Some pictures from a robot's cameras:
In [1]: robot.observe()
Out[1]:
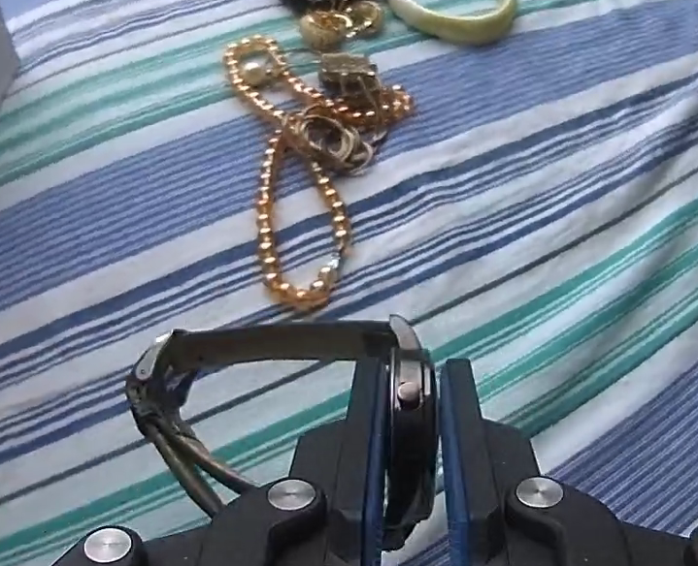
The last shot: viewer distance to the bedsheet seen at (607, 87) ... 29.1 centimeters
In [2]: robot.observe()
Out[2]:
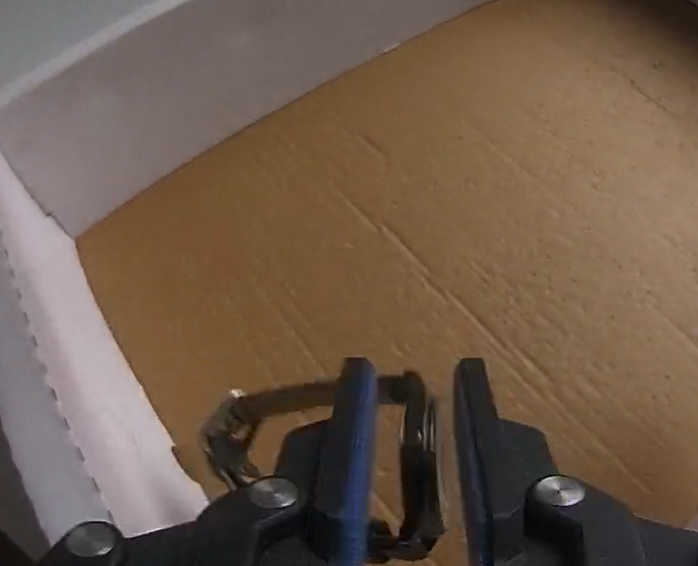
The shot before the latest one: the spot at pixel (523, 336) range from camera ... 22.6 centimeters
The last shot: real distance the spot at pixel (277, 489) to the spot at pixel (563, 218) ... 22.7 centimeters
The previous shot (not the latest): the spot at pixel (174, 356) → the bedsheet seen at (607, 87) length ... 26.6 centimeters
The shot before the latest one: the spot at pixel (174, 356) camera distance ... 14.0 centimeters
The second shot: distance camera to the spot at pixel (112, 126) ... 27.0 centimeters
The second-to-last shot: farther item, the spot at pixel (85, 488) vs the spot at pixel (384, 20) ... the spot at pixel (384, 20)
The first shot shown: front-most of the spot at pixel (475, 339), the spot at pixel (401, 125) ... the spot at pixel (475, 339)
